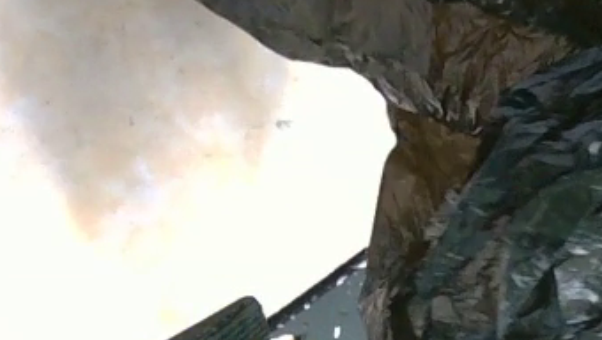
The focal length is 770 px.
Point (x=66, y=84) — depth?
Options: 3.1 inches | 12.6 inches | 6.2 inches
12.6 inches

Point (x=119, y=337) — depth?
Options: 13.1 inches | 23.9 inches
13.1 inches

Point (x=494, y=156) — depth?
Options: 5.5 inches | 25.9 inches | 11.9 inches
5.5 inches

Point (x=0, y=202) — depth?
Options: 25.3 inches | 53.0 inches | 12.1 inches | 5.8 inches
12.1 inches

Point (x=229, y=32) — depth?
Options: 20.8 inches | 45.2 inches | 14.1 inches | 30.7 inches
14.1 inches

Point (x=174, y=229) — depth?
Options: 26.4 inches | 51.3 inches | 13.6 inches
13.6 inches

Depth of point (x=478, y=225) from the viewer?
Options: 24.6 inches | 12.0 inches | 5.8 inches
5.8 inches

